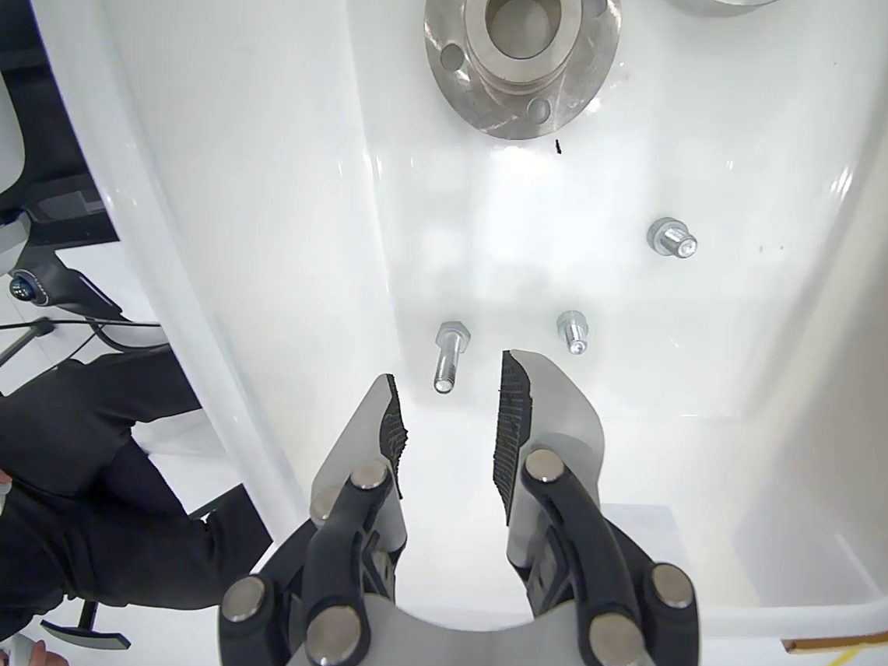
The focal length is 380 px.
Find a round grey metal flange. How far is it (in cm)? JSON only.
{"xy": [517, 59], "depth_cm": 9.4}
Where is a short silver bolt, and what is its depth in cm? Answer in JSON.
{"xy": [572, 324], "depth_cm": 15.5}
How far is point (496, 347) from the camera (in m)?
0.172
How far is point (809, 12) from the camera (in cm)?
9.6
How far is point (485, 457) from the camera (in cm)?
21.5
